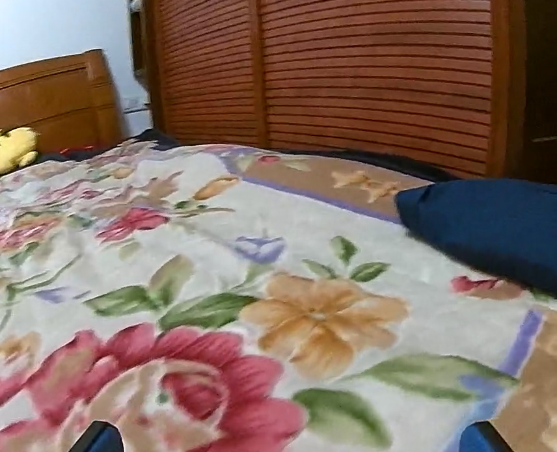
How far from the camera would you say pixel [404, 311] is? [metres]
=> 0.362
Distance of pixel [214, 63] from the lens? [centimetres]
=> 123.1
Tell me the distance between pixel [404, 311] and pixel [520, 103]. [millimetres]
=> 505
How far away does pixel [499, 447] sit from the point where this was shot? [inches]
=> 3.2
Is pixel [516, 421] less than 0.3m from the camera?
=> yes
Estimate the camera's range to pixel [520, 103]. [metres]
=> 0.607
